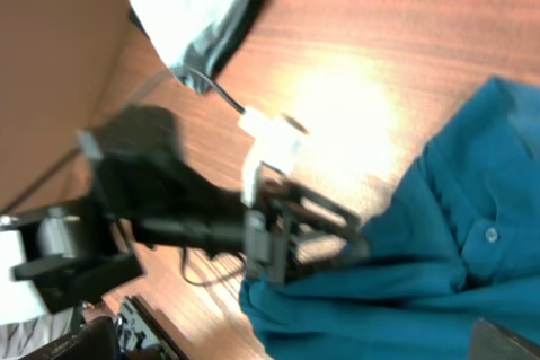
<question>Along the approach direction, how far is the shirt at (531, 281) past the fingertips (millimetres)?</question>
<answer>Around 175 mm to go.</answer>
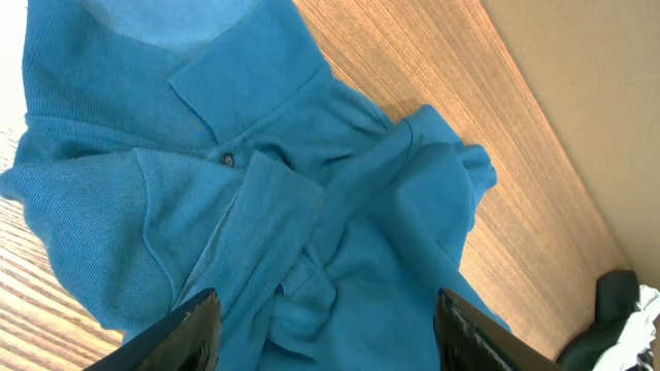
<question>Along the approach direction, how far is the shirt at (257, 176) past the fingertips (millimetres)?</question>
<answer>Around 148 mm to go.</answer>
